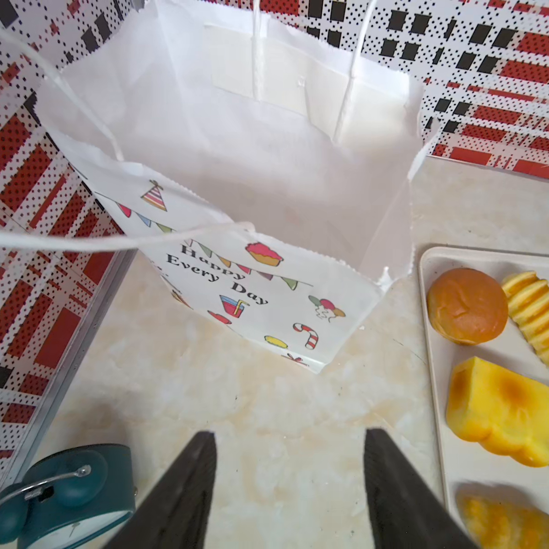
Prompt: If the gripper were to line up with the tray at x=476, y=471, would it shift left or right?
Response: Right.

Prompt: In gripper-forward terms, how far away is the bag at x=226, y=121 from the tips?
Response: Approx. 9.6 inches.

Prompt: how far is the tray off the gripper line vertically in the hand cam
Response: Down 9.6 inches.

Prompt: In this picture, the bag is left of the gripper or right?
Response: Left.

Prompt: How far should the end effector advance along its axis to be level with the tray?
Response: Approx. 5.6 inches.

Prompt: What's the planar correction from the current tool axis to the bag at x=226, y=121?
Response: Left 2.2 inches, up 3.0 inches.

